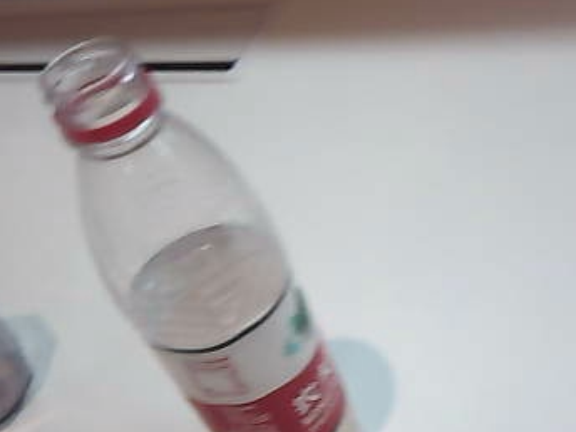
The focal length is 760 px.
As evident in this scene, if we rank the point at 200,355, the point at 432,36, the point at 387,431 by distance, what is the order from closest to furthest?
the point at 200,355 < the point at 387,431 < the point at 432,36

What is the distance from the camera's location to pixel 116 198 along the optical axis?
234 millimetres

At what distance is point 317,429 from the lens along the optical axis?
313 mm

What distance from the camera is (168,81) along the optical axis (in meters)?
0.66

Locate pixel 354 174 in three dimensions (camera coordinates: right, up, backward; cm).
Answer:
(4.4, 2.7, -50.5)

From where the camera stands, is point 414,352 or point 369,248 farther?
point 369,248

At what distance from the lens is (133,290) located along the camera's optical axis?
0.24 m

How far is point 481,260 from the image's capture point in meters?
0.42

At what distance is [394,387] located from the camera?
1.242 feet

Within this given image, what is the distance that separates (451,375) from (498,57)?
0.878 feet

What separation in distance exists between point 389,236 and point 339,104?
146 millimetres

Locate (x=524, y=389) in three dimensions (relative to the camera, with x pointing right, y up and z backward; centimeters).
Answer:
(11.3, -8.3, -35.7)

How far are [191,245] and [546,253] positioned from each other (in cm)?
24.3

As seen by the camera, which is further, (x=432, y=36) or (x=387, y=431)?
(x=432, y=36)

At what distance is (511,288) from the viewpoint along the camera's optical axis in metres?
0.40

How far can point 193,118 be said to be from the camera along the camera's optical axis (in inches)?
23.93

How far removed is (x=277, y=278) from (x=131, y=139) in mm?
73

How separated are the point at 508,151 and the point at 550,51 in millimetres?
104

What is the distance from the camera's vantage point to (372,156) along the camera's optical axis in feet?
1.68

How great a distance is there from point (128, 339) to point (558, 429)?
250 millimetres

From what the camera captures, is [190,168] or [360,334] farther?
[360,334]

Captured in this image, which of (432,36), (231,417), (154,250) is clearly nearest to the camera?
(154,250)

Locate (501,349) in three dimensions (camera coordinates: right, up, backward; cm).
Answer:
(10.7, -6.7, -37.7)
